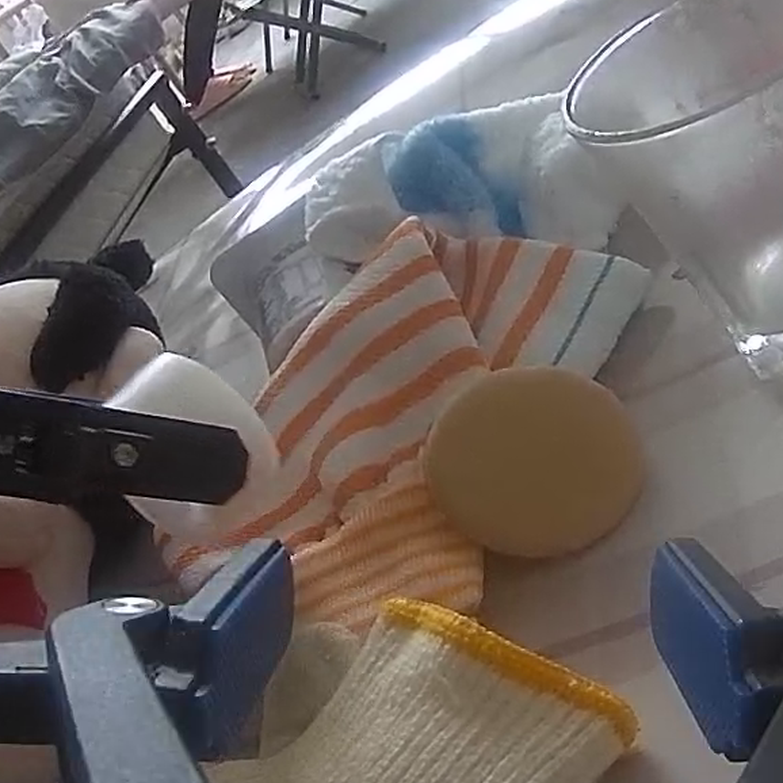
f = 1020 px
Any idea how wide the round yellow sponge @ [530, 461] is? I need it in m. Probably around 0.051 m.
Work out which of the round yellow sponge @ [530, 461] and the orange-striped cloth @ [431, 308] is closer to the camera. That would be the round yellow sponge.
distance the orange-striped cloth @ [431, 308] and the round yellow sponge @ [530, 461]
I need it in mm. 58 mm
